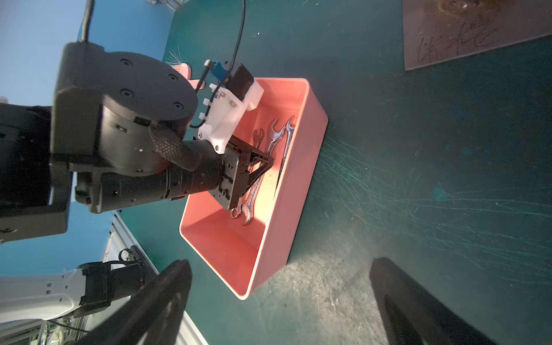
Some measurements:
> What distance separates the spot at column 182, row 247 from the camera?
42.7 cm.
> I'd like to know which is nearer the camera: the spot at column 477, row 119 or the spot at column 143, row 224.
The spot at column 477, row 119.
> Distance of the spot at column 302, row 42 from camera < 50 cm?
Yes.
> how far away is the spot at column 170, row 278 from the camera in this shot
7.6 cm.
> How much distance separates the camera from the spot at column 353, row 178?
24.2 cm.
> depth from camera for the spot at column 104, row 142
13.2 cm.
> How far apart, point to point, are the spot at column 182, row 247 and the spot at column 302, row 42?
45.0 cm.
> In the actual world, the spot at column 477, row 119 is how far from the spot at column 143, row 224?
70.4 cm.
